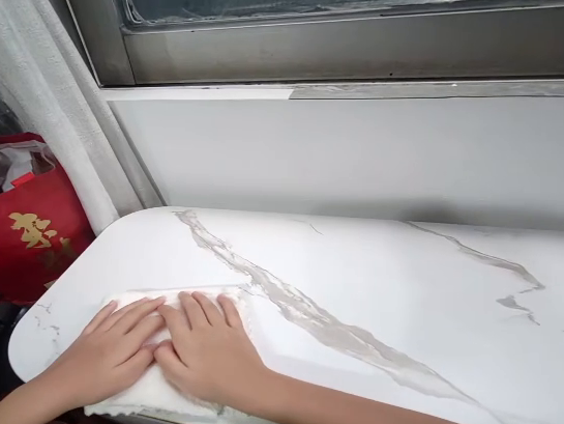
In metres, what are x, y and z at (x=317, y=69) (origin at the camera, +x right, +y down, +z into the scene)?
(0.038, -0.245, 0.543)

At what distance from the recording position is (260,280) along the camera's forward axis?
39.8 cm

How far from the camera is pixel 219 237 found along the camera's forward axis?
47.3 centimetres

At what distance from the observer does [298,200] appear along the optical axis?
0.545m

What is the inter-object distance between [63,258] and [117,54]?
404 mm

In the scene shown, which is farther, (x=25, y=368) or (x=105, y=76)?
(x=105, y=76)

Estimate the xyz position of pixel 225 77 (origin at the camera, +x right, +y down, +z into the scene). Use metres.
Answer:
(-0.090, -0.257, 0.562)

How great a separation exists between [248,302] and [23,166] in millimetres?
411

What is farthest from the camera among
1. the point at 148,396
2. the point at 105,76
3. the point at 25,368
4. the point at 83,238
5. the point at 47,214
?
the point at 105,76

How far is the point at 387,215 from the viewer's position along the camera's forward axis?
0.539 m

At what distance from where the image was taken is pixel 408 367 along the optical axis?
1.002 ft

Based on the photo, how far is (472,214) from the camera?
532 mm

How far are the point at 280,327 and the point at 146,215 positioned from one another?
0.328 m

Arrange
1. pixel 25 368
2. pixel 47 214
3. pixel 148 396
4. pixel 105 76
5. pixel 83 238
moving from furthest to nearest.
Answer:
pixel 105 76
pixel 83 238
pixel 47 214
pixel 25 368
pixel 148 396

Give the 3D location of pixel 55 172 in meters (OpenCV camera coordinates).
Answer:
(-0.285, -0.072, 0.400)

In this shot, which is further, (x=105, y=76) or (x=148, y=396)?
(x=105, y=76)

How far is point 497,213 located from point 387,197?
14.3 cm

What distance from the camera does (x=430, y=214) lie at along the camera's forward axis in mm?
536

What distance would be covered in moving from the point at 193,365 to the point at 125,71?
573 mm

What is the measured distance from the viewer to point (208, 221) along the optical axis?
1.673 ft

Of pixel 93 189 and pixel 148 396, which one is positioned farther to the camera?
pixel 93 189

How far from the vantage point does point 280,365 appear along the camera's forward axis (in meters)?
0.285

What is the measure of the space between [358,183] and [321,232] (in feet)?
0.327
